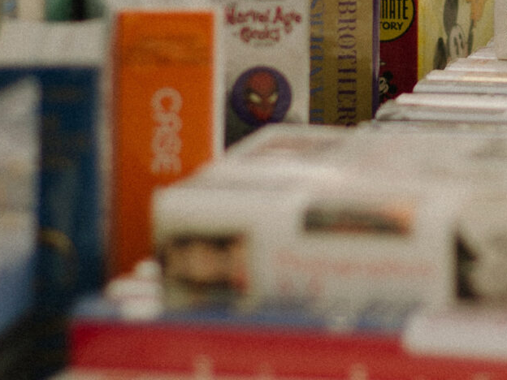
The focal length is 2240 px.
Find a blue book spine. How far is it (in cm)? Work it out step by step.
Position in the image: (67, 183)
Edge pixels: (65, 66), (67, 308)
Span in the image = √((67 − 65)² + (308 − 66)²) = 242 px
Physical span ≈ 9.6 cm
Depth = focal length × physical span ÷ span in the image = 2240 × 9.6 ÷ 242 = 88.9 cm
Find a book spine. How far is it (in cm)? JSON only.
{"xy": [319, 354], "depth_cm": 83.8}
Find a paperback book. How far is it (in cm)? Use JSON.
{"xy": [154, 96], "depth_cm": 91.3}
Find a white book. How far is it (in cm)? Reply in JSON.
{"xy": [459, 218], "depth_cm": 83.8}
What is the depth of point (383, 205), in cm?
84.8
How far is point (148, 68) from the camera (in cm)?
91.3
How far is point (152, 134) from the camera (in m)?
0.916
